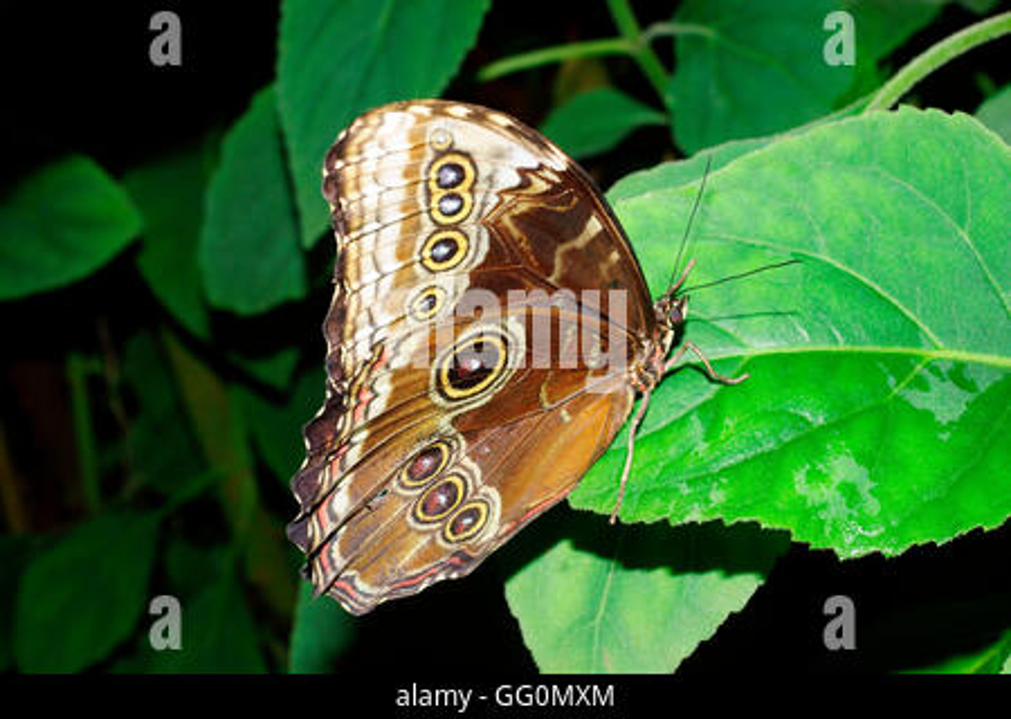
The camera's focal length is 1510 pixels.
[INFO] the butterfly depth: 30.5 cm
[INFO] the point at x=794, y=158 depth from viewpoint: 25.6 cm
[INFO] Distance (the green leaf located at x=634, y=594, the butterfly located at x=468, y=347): 6.1 cm
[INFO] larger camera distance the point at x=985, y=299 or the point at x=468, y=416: the point at x=468, y=416
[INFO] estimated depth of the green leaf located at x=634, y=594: 28.1 cm
